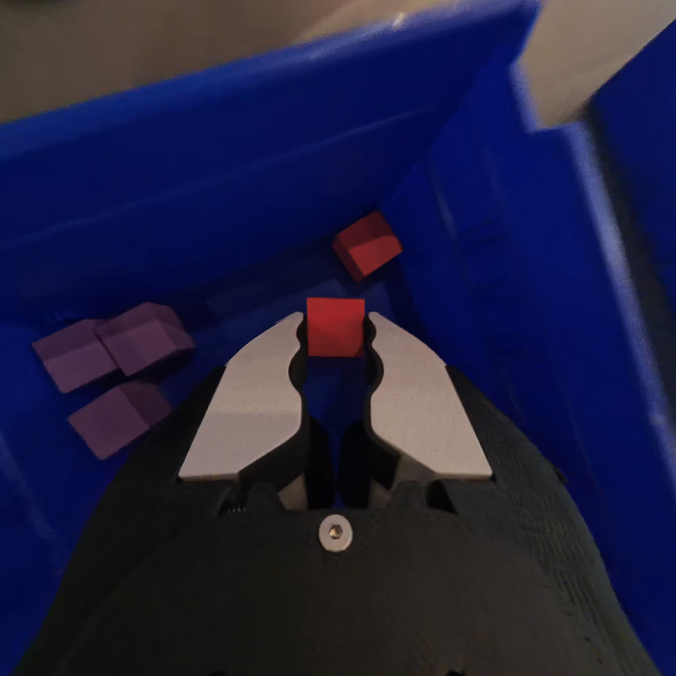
Q: Check which of pixel (221,344) and pixel (433,34) is farther from the camera.
A: pixel (221,344)
Q: Say the depth of pixel (131,149). Use mm.
A: around 68mm
Q: Let me know the depth of pixel (442,24). Use mm.
A: around 69mm
Q: Pixel (405,204) is how far from the camera in mm?
A: around 141mm
Q: What is the distance between the camera and pixel (668,365) in mm?
A: around 206mm
Q: Please tell me the depth of pixel (354,497) as seen from the camera. Use mm.
A: around 165mm
